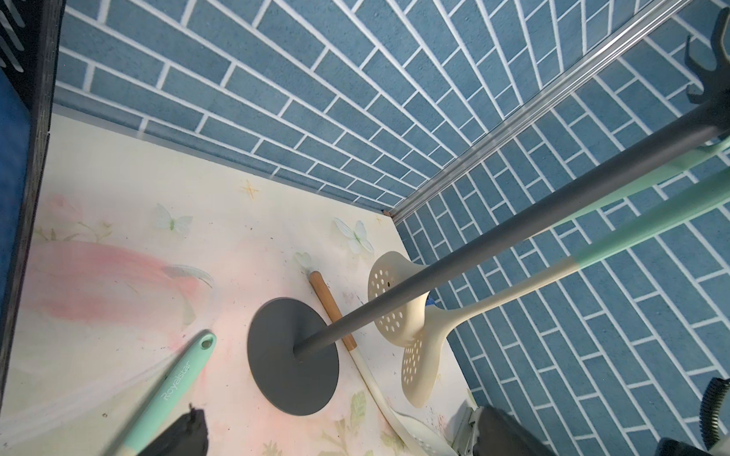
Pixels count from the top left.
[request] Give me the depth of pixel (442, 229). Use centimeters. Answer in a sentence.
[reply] Relative to the camera, pixel (442, 229) sits at a depth of 78.5 centimeters.
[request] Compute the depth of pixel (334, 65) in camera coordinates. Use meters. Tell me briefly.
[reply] The range from the camera to pixel (334, 65) is 0.421 meters.
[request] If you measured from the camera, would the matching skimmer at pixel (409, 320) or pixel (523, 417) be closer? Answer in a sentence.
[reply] Out of the matching skimmer at pixel (409, 320) and pixel (523, 417), closest to the camera is the matching skimmer at pixel (409, 320).
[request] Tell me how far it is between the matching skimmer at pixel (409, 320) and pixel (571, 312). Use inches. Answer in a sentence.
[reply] Going straight from the matching skimmer at pixel (409, 320) to pixel (571, 312) covers 19.6 inches.
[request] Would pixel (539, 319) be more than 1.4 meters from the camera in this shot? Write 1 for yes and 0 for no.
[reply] 0
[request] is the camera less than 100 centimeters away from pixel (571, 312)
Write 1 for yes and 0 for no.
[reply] 1
